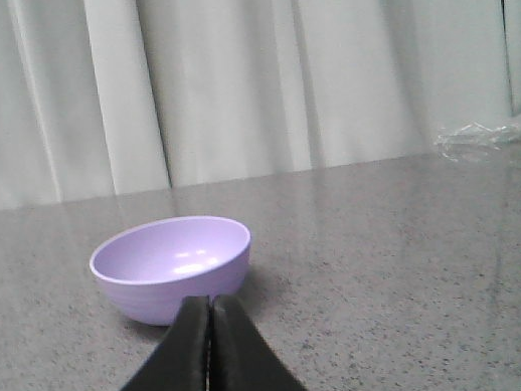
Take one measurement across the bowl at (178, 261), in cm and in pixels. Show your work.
True size ≈ 12.8 cm
Opposite edges: (107, 296), (246, 229)
Size in the image = √((246 − 107)² + (296 − 229)²) = 154 px
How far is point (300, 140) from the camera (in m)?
0.816
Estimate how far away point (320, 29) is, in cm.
77.3
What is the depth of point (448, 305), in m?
0.375
